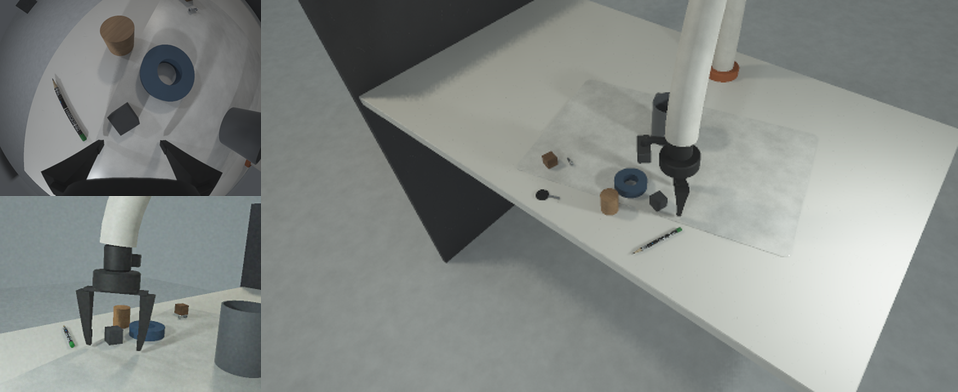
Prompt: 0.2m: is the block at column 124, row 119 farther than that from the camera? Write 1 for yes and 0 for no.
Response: 0

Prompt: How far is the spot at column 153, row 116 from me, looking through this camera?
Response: About 0.134m

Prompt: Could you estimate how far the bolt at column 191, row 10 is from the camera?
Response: About 0.112m

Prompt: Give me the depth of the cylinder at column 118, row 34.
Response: About 0.089m

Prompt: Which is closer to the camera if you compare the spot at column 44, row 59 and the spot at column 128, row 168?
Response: The spot at column 128, row 168

